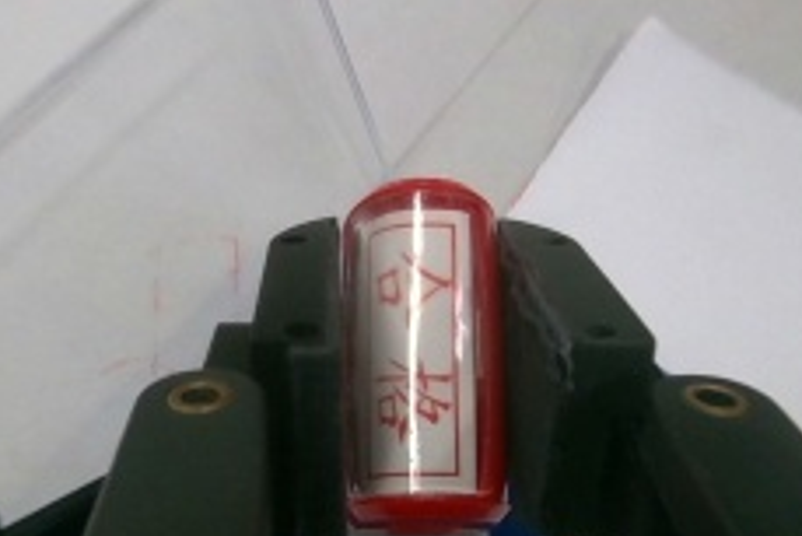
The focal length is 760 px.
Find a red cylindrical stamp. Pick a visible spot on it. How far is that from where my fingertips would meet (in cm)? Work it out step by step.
Where the fingertips would meet: at (398, 324), depth ≈ 10.8 cm
Red cylindrical stamp: at (422, 341), depth ≈ 10.2 cm
Forward = object depth − fingertip depth = 10.2 − 10.8 = -0.6 cm
Right of the fingertips ≈ 0.3 cm
Down from the fingertips ≈ 0.3 cm
Distance = √(forward² + right² + down²) = √((-0.6)² + 0.3² + 0.3²) = 0.7 cm
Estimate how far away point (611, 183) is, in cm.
22.7
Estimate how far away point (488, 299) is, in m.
0.105
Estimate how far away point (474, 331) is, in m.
0.103
